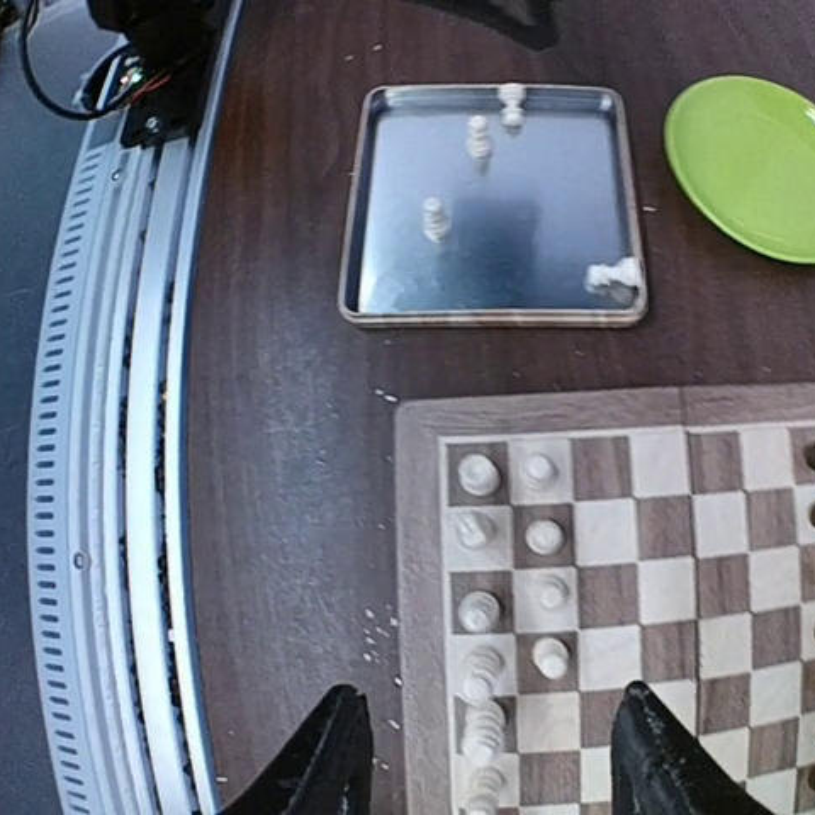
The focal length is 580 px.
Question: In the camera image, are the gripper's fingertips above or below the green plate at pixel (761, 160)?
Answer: below

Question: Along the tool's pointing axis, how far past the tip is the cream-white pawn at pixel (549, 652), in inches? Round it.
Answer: 5 in

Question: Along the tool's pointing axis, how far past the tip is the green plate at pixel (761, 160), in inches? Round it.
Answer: 12 in

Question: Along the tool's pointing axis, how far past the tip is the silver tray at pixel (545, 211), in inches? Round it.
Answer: 11 in

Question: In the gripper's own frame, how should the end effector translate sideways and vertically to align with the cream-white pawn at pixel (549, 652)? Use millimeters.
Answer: right: 29 mm, then down: 116 mm

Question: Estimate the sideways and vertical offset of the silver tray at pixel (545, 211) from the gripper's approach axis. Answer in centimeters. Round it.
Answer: right: 4 cm, then up: 6 cm

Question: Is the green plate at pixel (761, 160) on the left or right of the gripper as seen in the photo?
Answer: right

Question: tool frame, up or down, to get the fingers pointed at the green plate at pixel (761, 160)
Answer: up

